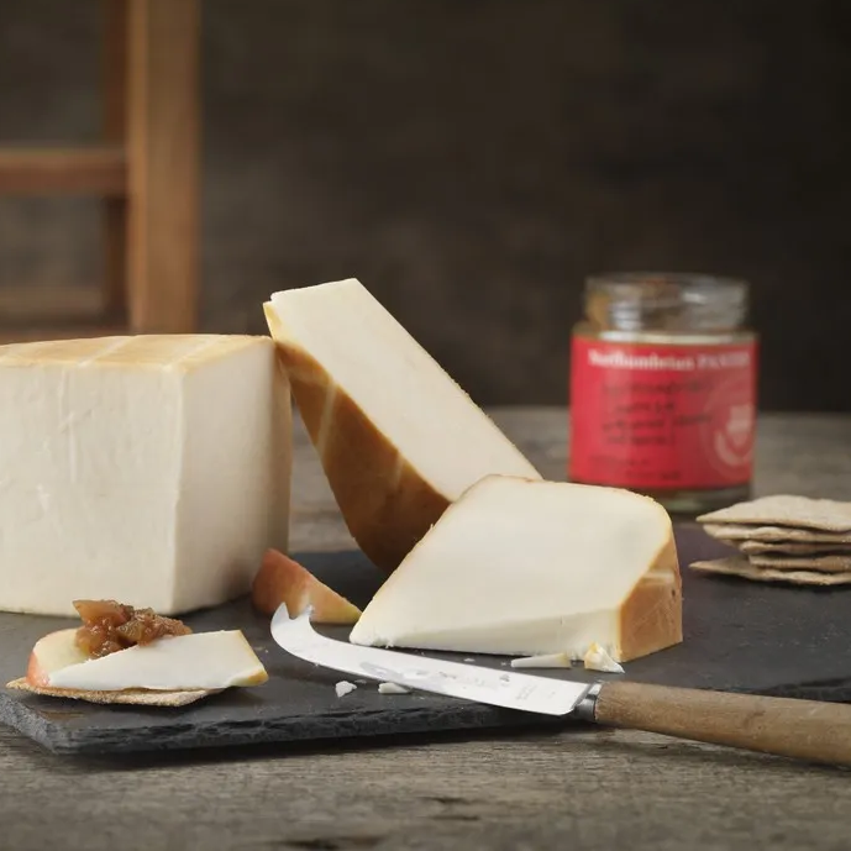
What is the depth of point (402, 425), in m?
1.149
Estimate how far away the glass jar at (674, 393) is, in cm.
125.2
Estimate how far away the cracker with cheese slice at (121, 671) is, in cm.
101.2
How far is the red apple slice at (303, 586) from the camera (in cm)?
109.6
